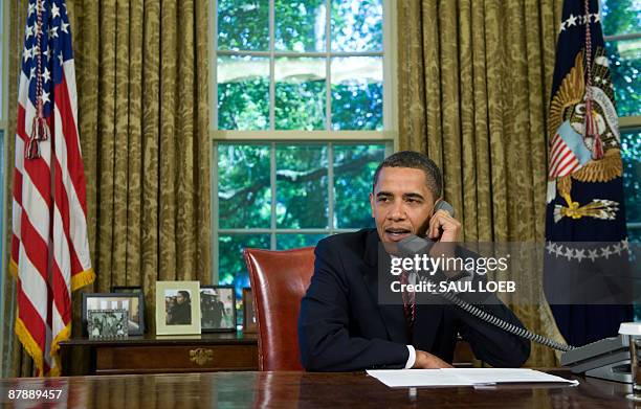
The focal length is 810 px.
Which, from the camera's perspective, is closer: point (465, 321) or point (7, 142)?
point (465, 321)

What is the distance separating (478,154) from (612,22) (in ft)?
3.51

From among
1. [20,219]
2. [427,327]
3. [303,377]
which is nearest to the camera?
[303,377]

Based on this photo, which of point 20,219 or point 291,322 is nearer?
point 291,322

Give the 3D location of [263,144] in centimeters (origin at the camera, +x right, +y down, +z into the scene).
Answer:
(-31, -32, 439)

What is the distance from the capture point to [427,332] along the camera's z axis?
2307mm

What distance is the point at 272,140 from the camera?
4.36 meters

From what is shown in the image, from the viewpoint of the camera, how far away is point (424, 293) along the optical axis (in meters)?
2.31

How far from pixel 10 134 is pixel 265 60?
138cm

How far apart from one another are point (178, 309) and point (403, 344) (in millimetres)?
1830

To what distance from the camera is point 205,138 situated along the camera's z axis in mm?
4078

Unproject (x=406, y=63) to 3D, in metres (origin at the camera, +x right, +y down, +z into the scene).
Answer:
(0.46, -0.75, 4.28)

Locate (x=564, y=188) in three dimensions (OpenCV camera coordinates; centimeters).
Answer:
(118, -8, 392)

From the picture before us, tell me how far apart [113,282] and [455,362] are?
66.3 inches

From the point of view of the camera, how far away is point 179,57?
13.6 ft

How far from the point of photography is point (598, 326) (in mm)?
3887

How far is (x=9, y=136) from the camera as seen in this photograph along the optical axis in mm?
4004

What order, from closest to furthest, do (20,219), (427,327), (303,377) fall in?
(303,377), (427,327), (20,219)

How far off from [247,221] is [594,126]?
5.98 feet

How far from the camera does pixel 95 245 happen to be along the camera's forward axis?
13.1ft

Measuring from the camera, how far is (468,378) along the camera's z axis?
159cm

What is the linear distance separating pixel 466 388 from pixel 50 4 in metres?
3.14

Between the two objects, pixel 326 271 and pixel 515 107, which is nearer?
pixel 326 271
